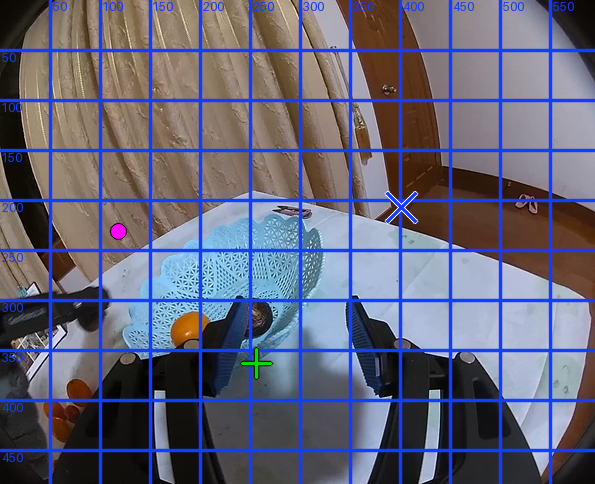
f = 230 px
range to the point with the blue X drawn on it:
159.2cm
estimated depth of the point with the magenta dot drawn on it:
52.4cm
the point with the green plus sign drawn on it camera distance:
17.0cm
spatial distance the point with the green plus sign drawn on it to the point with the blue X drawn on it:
169.5cm
